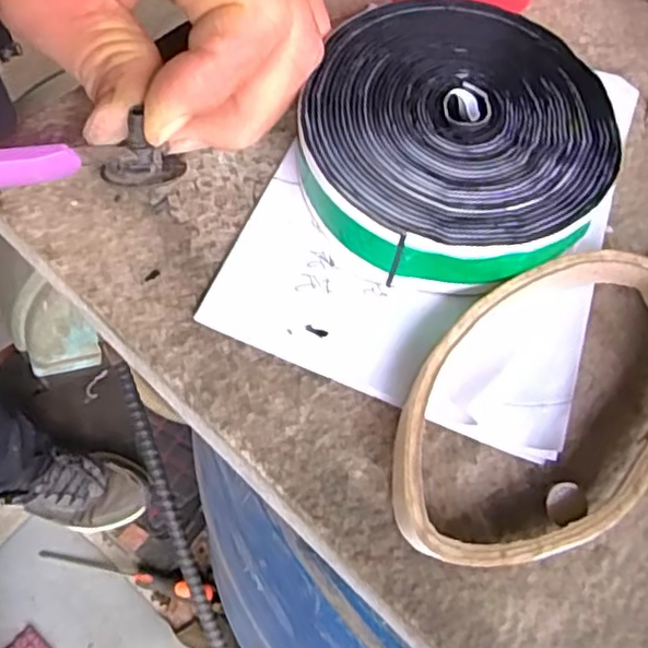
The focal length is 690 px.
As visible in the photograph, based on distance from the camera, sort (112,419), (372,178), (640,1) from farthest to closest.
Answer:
(112,419) > (640,1) > (372,178)

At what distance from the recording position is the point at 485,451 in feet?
0.619

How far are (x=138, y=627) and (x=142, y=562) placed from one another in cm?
9.0

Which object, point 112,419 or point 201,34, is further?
point 112,419

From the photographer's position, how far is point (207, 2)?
0.179 m

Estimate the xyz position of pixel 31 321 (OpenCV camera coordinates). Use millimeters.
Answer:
(-405, -4, 956)

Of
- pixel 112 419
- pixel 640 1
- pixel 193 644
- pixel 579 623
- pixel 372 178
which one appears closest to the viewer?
pixel 579 623

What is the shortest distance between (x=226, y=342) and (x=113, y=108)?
7.3 centimetres

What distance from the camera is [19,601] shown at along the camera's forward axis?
40.55 inches

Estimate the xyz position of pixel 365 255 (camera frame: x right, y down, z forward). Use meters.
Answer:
(0.012, -0.020, 0.202)

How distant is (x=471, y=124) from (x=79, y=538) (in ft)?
3.429

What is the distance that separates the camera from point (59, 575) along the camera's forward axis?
3.455 feet

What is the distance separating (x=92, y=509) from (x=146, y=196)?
93.7 cm

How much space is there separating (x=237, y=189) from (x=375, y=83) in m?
0.054

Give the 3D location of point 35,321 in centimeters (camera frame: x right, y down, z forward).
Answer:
(-39.8, -0.4, 95.3)

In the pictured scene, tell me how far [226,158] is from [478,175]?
8.1cm

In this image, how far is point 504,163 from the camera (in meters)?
0.199

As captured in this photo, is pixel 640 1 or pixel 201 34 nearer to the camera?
pixel 201 34

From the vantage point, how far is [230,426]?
0.608 ft

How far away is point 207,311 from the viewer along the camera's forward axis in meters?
0.198

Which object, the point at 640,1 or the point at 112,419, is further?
the point at 112,419

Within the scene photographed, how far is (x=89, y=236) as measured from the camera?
8.13 inches

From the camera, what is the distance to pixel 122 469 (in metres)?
1.068
